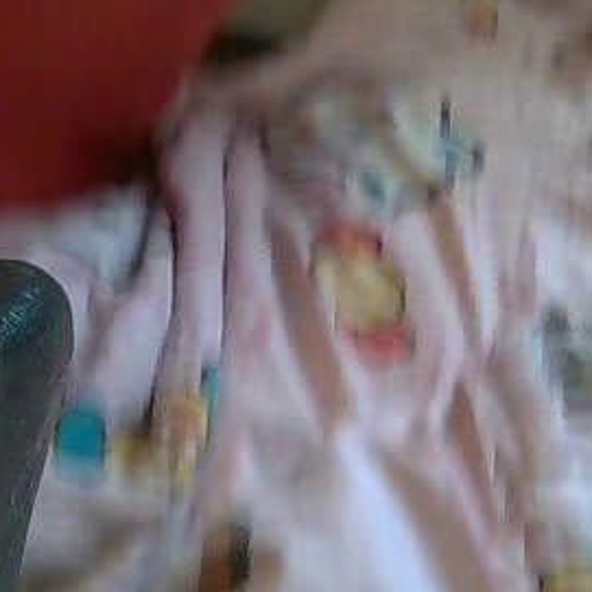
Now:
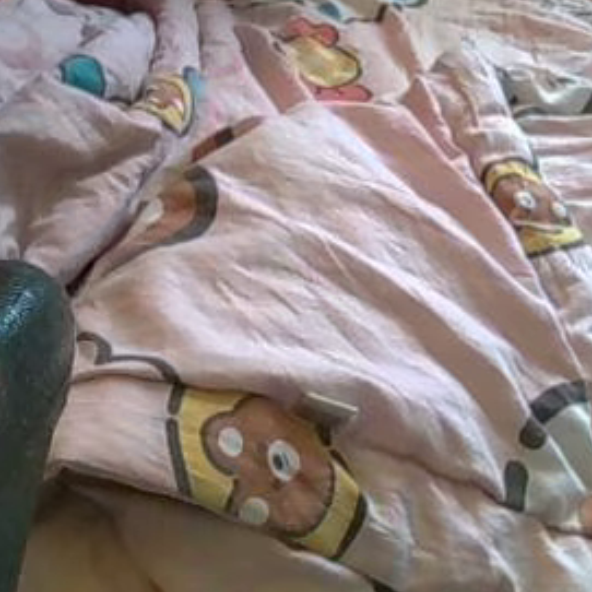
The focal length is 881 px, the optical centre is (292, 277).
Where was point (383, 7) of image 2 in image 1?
[435, 190]
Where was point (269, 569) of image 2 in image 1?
out of view
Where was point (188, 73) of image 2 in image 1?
[206, 379]
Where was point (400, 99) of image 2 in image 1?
[447, 418]
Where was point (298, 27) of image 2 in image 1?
[337, 232]
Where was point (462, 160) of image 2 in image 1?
[516, 551]
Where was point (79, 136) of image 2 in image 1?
[69, 552]
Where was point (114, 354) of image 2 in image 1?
out of view
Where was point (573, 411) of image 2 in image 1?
out of view
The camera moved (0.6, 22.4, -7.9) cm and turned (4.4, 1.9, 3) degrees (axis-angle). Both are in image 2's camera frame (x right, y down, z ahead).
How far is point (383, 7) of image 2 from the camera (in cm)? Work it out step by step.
In image 1: (435, 190)
Lens distortion: small
With the camera's turn undone = (435, 190) rotated by (-4.4, -1.9, -3) degrees = (402, 252)
Disparity in y = 252 - 7 = 245 px
Pixels from centre = 252 - 277 = -25 px
Depth = (focal length * move down - pixels from centre * move ahead) / disparity = (881 * 22.4 - (-25) * (-7.9)) / 245 = (19734.4 - 197.5) / 245 = 19536.9 / 245 = 79.7 cm
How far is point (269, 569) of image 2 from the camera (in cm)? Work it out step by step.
In image 1: out of view, so can't triangulate
Estimated depth: about 28.7 cm
